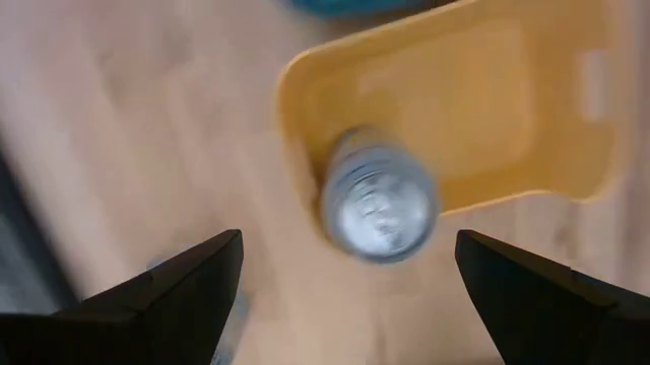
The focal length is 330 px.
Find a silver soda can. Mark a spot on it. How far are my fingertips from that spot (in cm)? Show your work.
Where the fingertips would meet: at (358, 243), depth ≈ 11.0 cm
Silver soda can: at (378, 203), depth ≈ 17.1 cm
Forward = object depth - fingertip depth = 17.1 - 11.0 = 6.1 cm
Right of the fingertips ≈ 1.6 cm
Down from the fingertips ≈ -1.0 cm
Distance = sqrt(forward^2 + right^2 + down^2) = sqrt(6.1^2 + 1.6^2 + (-1.0)^2) = 6.4 cm
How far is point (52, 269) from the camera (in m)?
0.318
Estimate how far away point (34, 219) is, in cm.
30.9
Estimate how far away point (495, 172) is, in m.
0.279
